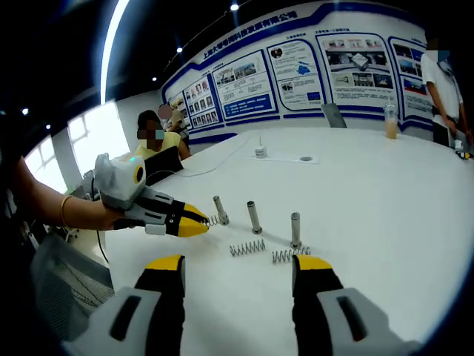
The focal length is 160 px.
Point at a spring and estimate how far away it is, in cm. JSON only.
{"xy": [238, 250], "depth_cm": 22.3}
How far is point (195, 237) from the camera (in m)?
0.272
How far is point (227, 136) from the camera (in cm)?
317.5
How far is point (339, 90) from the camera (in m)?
1.404
